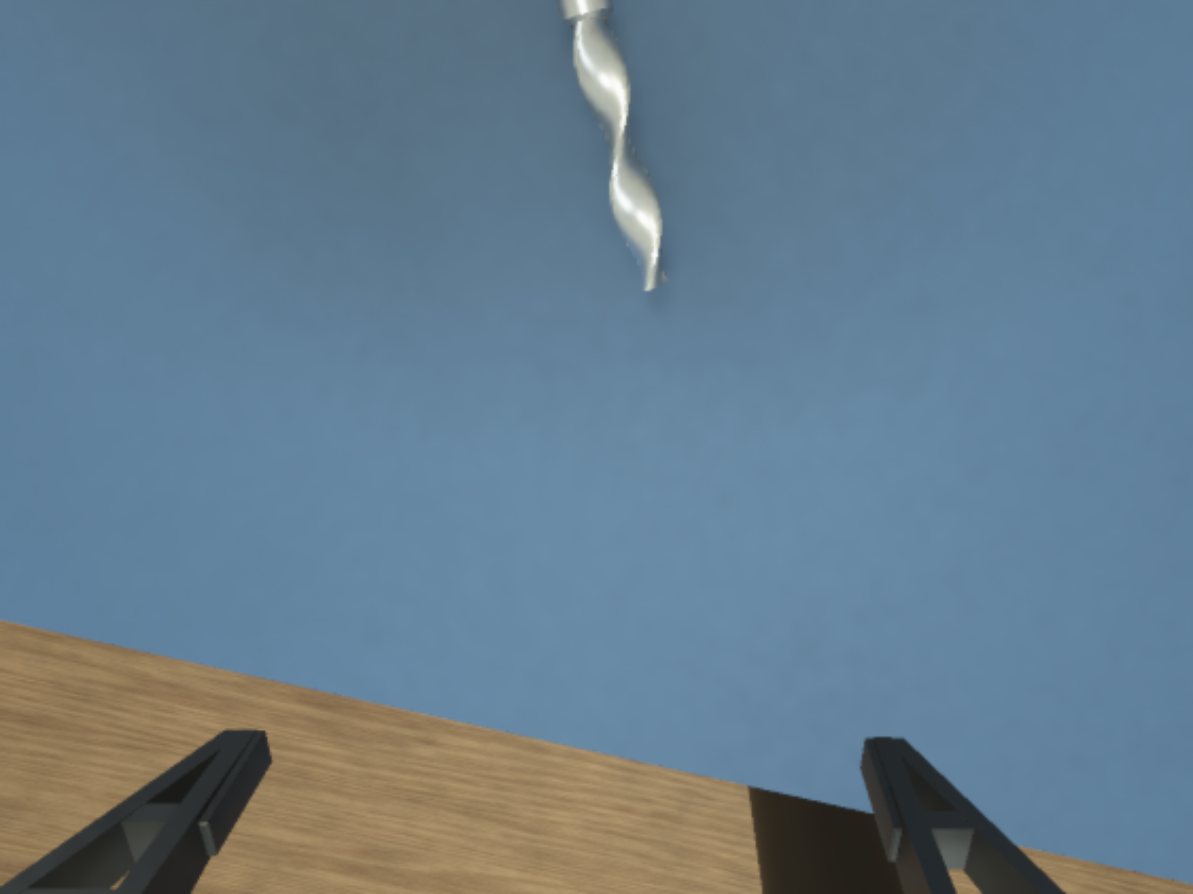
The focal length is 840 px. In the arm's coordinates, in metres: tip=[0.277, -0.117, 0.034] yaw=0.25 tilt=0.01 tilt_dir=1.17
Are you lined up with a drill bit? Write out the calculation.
Drill bit: at (612, 115)
Where the gripper would land: (602, 501)
Gap right in the picture ≈ 0.003 m
Gap up in the picture ≈ 0.075 m
Picture right, in the arm's axes = (cos(yaw), sin(yaw)) = (cos(0.25), sin(0.25)) = (0.969, 0.247)
Picture up, in the arm's axes = (-sin(yaw), cos(yaw)) = (-0.247, 0.969)
Move = gap right * picture right + gap up * picture up = 0.003 * (0.969, 0.247) + 0.075 * (-0.247, 0.969) = (-0.016, 0.073) m
Target = tip + move = (0.277, -0.117) + (-0.016, 0.073) = (0.261, -0.044) m
Distance to move = sqrt((-0.016)^2 + 0.073^2) = 0.075 m
Lined up (within 0.02 m)? 0.075 >= 0.02, so no
